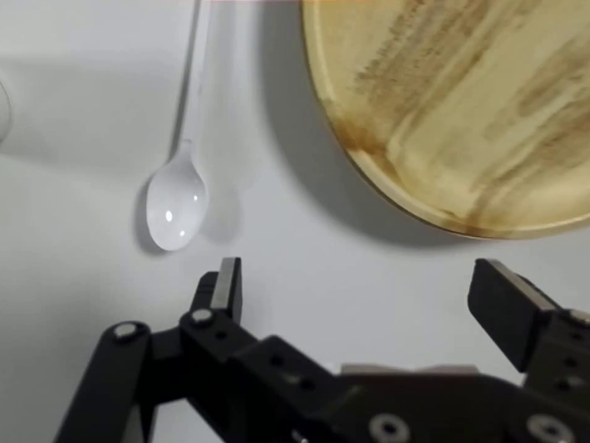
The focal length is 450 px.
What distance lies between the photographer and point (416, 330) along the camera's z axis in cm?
36.0

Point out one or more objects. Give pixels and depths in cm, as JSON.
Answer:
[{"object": "white plastic spoon", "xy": [177, 199], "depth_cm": 29.8}]

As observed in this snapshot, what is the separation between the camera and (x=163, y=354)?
0.109 m

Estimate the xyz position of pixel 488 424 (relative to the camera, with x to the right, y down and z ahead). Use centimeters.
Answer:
(3.7, 3.9, 8.7)

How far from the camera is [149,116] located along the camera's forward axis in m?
0.276

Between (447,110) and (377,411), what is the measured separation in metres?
0.224

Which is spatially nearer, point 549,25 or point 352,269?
point 549,25

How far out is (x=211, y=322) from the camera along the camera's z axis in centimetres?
11.4

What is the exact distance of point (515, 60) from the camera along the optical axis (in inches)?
10.17

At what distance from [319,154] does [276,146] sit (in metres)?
0.029

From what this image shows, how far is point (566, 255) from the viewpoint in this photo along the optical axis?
1.143 feet

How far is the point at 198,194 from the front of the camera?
0.298 m

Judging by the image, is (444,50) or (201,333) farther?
(444,50)

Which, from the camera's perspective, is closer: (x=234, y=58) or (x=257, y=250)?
(x=234, y=58)

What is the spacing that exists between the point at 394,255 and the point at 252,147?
0.130m

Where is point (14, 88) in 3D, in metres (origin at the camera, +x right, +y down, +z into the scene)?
(-0.165, -0.078, 0.260)

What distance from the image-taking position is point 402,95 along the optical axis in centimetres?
26.2

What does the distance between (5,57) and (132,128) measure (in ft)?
0.255
